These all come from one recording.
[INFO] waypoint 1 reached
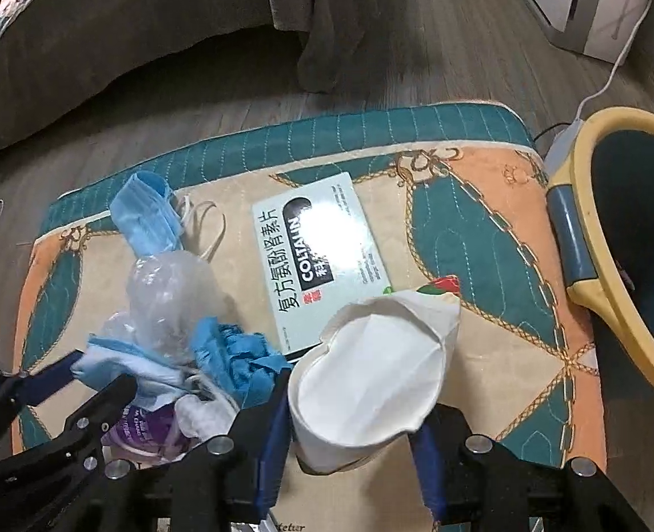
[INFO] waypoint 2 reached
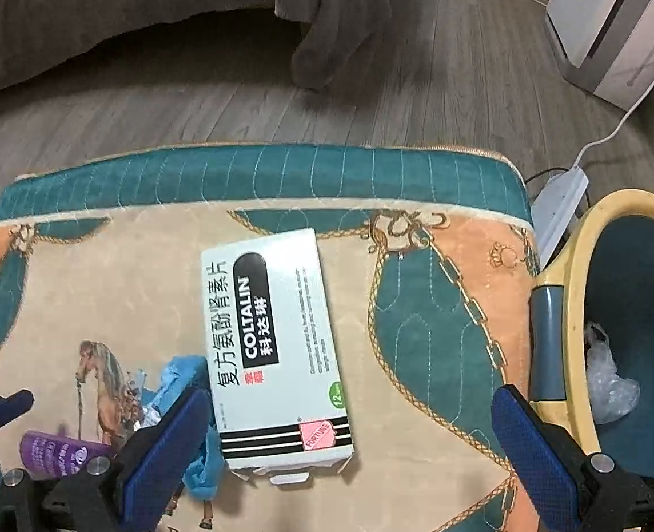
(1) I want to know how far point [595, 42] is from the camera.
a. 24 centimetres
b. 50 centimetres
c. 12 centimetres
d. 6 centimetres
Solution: b.
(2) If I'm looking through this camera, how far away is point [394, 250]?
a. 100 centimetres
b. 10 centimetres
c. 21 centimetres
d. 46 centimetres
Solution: c.
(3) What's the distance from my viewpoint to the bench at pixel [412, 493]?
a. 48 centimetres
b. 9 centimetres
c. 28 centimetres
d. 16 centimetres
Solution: d.
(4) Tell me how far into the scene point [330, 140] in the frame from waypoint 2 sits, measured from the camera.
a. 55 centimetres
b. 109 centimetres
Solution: a.
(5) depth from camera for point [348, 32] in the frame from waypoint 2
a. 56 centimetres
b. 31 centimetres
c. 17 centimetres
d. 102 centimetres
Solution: a.
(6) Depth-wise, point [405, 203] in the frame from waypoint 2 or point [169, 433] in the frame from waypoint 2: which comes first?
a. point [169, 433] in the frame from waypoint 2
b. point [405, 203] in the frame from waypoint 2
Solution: a.
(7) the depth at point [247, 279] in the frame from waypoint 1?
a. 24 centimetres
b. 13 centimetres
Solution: a.
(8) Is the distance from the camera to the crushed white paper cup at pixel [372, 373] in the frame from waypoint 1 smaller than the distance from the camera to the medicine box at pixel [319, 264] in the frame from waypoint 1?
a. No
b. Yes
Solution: b.
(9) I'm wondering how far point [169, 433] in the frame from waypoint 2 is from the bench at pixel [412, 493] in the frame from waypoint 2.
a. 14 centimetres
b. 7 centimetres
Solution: a.
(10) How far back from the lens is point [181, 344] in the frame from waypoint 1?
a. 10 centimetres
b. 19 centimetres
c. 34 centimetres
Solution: b.
